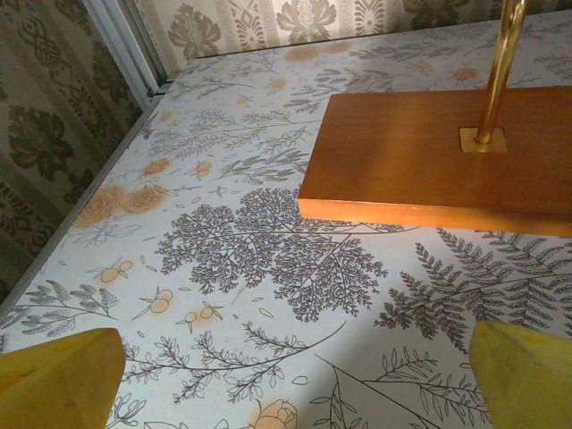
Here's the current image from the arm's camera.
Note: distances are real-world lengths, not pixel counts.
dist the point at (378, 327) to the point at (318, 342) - 1.2 in.
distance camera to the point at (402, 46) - 14.2 in.
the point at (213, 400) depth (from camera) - 6.2 in.
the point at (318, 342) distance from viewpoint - 6.6 in.
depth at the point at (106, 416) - 3.5 in.
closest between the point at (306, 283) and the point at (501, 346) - The point at (501, 346).
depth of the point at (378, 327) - 6.6 in.
